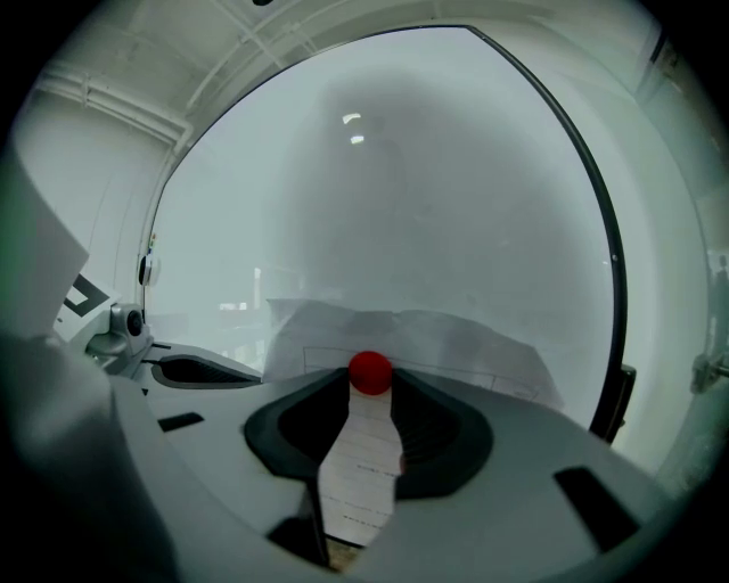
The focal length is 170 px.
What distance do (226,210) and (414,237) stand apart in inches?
9.14

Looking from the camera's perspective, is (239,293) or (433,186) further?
(239,293)

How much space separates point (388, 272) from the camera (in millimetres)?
111

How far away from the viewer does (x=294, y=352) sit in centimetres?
12.9

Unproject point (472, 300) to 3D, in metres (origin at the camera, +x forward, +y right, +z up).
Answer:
(0.093, 0.063, -0.008)

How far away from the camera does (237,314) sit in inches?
6.03

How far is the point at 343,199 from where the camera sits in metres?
0.12

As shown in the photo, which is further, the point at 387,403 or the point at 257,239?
the point at 257,239

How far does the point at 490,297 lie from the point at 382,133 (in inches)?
5.90

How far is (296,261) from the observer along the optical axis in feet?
0.43

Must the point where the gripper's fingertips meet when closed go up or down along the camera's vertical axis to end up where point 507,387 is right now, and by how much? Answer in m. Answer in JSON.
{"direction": "down", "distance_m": 0.022}

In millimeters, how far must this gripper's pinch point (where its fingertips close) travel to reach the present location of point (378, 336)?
26

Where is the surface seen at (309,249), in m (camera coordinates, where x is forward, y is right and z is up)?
(0.129, -0.045, 0.029)

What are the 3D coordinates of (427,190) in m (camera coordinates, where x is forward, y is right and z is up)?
(0.103, 0.041, 0.065)

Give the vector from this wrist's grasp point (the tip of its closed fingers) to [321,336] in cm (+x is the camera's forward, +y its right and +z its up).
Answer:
(1.5, -2.6, 1.7)

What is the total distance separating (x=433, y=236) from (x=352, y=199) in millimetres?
65

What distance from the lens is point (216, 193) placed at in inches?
7.40

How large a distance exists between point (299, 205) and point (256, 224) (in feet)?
0.18

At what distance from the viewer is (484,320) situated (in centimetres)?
9.1

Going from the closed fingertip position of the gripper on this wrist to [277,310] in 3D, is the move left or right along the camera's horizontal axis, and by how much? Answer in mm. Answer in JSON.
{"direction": "left", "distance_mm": 69}

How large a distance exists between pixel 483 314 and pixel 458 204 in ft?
0.23

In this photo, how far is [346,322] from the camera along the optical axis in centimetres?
11.7

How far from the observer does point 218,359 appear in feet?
0.53

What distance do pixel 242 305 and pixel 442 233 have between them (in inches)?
7.41

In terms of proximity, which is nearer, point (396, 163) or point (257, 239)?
point (396, 163)
